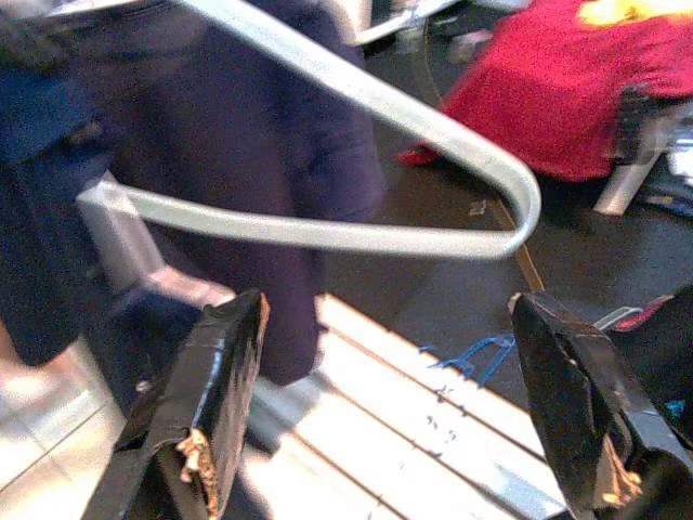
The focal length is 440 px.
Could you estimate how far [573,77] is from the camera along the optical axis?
3.489 ft

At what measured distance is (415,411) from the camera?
2.922ft

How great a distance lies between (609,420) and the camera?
68 millimetres

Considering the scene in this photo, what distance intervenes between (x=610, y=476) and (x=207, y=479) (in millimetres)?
63

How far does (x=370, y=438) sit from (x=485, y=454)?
0.730 ft

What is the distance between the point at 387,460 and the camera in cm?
83.4

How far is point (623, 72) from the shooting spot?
1.01 metres

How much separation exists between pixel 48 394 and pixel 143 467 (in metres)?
1.07

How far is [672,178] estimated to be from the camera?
1.26 meters

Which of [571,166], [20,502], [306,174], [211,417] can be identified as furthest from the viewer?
[571,166]

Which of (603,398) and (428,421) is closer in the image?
(603,398)

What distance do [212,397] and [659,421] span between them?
69 millimetres

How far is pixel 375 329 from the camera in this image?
101.2cm

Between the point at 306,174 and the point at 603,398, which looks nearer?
the point at 603,398

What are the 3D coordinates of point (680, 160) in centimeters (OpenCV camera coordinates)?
(97.6, -27.4, 126.9)

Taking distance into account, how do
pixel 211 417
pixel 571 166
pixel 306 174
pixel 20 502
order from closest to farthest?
pixel 211 417 < pixel 306 174 < pixel 20 502 < pixel 571 166

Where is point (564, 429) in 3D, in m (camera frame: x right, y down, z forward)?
(0.039, 0.032, 0.078)

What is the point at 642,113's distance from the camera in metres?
0.92

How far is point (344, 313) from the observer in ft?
3.41

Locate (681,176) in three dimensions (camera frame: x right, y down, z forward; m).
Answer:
(0.964, -0.226, 1.250)

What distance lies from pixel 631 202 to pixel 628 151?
41.0cm

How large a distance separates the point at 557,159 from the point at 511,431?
67.0cm

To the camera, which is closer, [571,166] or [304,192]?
[304,192]
